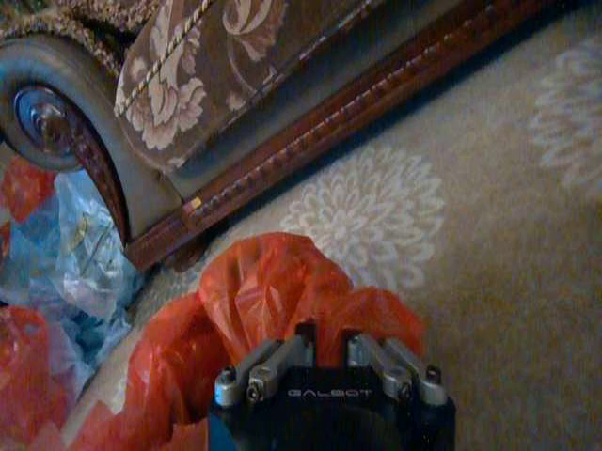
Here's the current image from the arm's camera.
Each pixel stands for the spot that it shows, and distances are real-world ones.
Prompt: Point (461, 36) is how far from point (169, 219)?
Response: Around 0.808 metres, point to point.

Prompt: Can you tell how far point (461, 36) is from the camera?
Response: Approximately 0.624 metres.

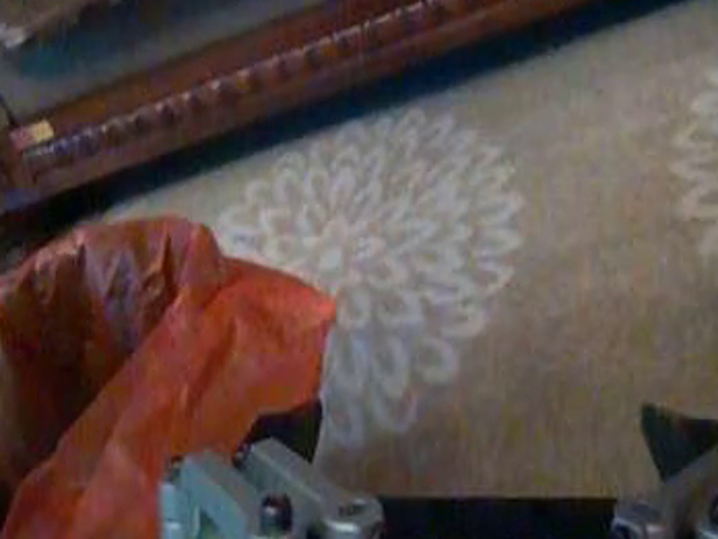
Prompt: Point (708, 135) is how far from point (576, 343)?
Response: Around 0.247 metres, point to point.

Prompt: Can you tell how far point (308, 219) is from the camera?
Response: Approximately 0.849 metres.

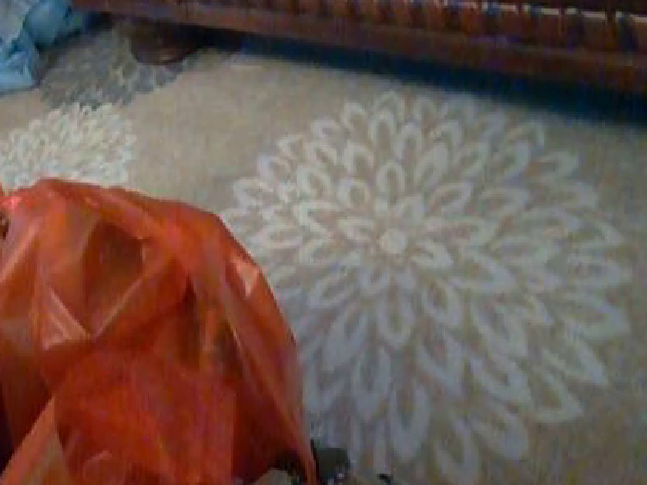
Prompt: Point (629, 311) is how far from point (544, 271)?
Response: Around 0.075 metres, point to point.

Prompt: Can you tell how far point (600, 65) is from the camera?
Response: Approximately 0.521 metres.

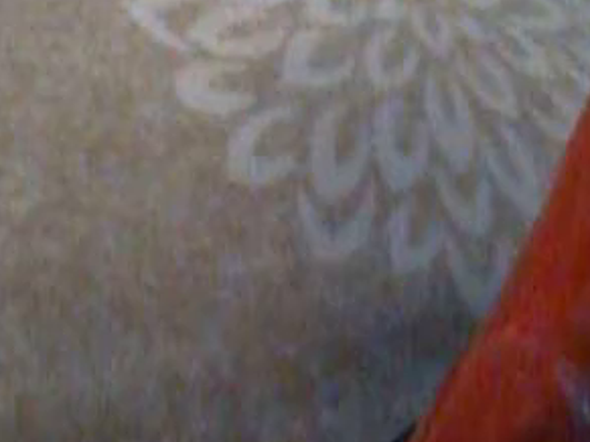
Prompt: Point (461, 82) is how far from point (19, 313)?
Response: Around 0.308 metres, point to point.

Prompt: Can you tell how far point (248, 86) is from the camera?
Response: Approximately 0.406 metres.

